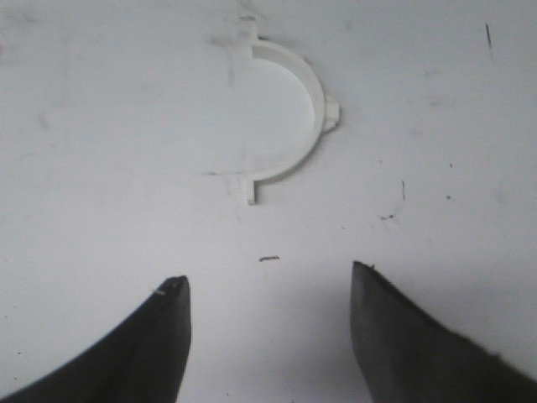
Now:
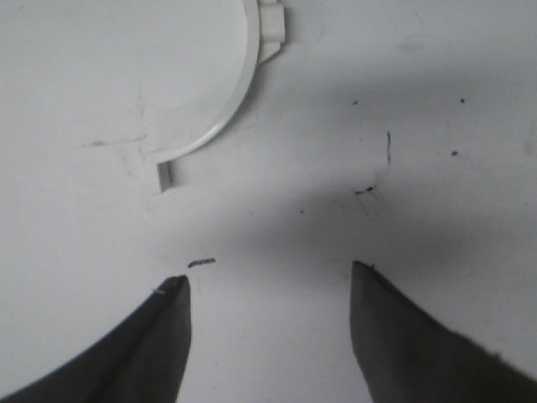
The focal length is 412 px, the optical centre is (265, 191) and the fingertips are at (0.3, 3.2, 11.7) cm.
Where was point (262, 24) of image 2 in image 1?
[326, 110]
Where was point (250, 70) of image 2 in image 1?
[316, 134]
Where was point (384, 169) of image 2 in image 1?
[401, 204]
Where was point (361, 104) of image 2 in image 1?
[384, 162]
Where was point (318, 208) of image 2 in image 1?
[354, 226]
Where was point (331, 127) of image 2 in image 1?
[364, 175]
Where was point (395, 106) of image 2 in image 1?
[407, 165]
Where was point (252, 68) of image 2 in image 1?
[318, 133]
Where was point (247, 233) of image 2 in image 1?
[303, 240]
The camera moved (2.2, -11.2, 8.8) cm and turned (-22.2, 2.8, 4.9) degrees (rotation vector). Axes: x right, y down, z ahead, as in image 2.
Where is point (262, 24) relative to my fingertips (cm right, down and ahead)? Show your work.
Same point in image 1: (326, 110)
Lens distortion: small
Corrected for the turn = (326, 110) rotated by (22.2, -2.8, -4.9) degrees = (298, -84)
Shift in y = -84 - 24 = -108 px
Pixels from centre = -84 - 191 = -275 px
Depth = (focal length * move down - pixels from centre * move ahead) / shift = (412 * (-11.2) - (-275) * 8.8) / (-108) = (-4614.4 - (-2420)) / (-108) = -2194.4 / (-108) = 20.3 cm
Right of the camera = (x - centre x) * depth / focal length = (262 - 265) * 20.3 / 412 = -0.1 cm
Down from the camera = (y - centre y) * depth / focal length = (24 - 191) * 20.3 / 412 = -8.2 cm
Offset = (right, down, depth) - fingertips = (-0.1, -8.2, 20.3) - (0.3, 3.2, 11.7) = (-0.4, -11.4, 8.6) cm
Between the fingers? no
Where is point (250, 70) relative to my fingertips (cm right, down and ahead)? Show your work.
Same point in image 1: (316, 134)
Lens distortion: small
Corrected for the turn = (316, 134) rotated by (22.2, -2.8, -4.9) degrees = (288, -51)
Shift in y = -51 - 70 = -121 px
Pixels from centre = -51 - 191 = -242 px
Depth = (focal length * move down - pixels from centre * move ahead) / shift = (412 * (-11.2) - (-242) * 8.8) / (-121) = (-4614.4 - (-2129.6)) / (-121) = -2484.8 / (-121) = 20.5 cm
Right of the camera = (x - centre x) * depth / focal length = (250 - 265) * 20.5 / 412 = -0.7 cm
Down from the camera = (y - centre y) * depth / focal length = (70 - 191) * 20.5 / 412 = -6.0 cm
Offset = (right, down, depth) - fingertips = (-0.7, -6.0, 20.5) - (0.3, 3.2, 11.7) = (-1.0, -9.2, 8.8) cm
Between the fingers? no
